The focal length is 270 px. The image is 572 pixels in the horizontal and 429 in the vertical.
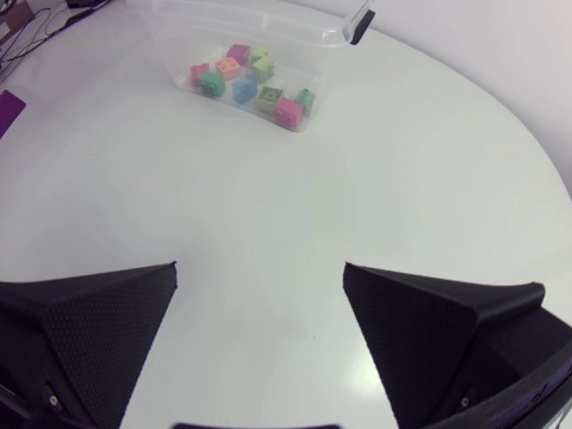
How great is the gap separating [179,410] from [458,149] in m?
0.533

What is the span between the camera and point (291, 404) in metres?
0.236

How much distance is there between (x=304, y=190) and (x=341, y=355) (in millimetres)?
197

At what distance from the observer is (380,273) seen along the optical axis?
0.081 m

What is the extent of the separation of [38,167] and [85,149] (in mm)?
110

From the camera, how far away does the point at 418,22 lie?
43.1 cm

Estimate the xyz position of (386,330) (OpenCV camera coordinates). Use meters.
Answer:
(0.031, 0.036, 0.074)

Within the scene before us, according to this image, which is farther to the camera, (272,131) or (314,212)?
(272,131)

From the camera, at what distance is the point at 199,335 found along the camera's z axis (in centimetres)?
25.6

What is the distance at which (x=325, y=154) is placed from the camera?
1.145ft

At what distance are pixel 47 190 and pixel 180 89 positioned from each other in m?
0.275

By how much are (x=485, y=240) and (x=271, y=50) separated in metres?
0.380

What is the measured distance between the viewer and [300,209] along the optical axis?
0.318 m

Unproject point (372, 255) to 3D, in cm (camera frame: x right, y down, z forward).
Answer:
(10.1, 4.8, 30.2)

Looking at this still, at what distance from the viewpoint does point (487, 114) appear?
0.425m

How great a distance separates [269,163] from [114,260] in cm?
22.9

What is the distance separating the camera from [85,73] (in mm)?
400

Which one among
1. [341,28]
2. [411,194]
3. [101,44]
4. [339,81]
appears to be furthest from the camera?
[101,44]

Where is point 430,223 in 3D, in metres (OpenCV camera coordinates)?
(0.192, 0.014, 0.323)

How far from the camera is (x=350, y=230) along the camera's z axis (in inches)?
12.30

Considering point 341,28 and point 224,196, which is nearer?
point 341,28

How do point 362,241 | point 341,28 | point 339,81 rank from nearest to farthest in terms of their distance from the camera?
1. point 341,28
2. point 362,241
3. point 339,81

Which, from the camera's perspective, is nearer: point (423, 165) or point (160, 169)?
point (160, 169)
